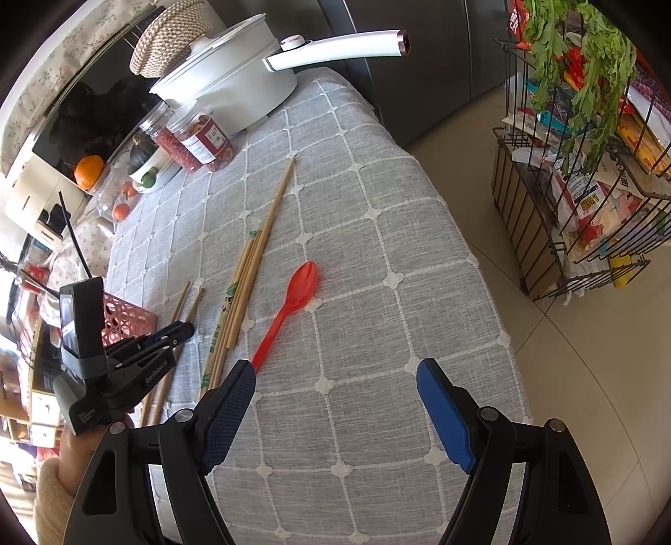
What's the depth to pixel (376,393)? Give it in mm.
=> 181 millimeters, roughly.
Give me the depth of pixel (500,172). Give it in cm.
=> Approximately 39.1 centimeters.
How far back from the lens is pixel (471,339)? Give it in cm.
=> Roughly 17.0 centimeters.
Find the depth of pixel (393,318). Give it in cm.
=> It's about 19.6 centimeters away.
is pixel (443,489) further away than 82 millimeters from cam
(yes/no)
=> yes
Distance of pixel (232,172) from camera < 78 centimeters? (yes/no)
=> yes
